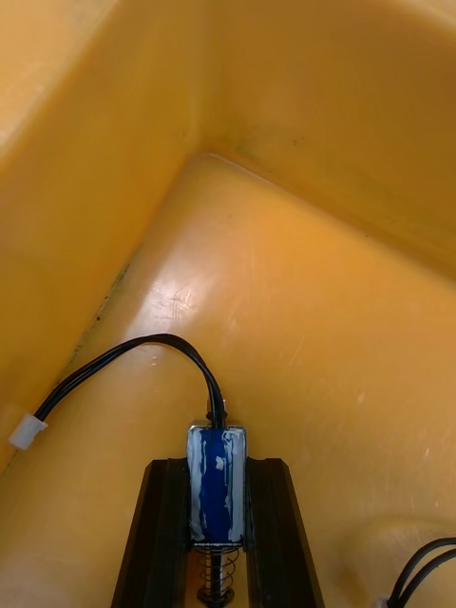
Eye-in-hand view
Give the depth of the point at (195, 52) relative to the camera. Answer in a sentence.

The depth is 9.1 centimeters.

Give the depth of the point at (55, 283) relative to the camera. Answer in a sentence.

The depth is 8.6 centimeters.

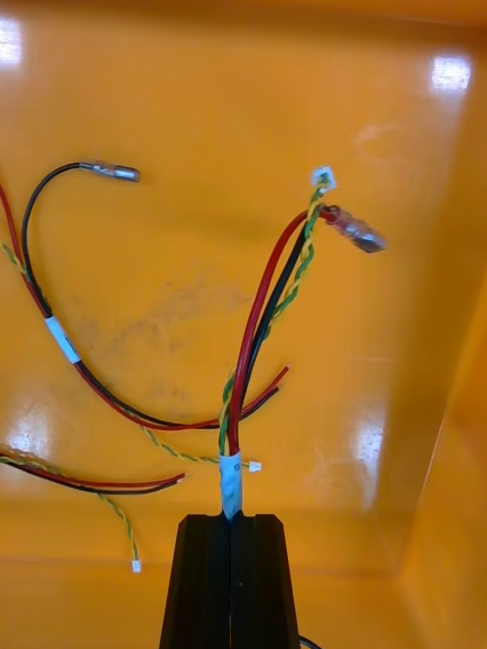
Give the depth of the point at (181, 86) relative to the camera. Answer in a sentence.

The depth is 15.9 centimeters.

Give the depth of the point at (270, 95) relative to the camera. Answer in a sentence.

The depth is 16.2 centimeters.

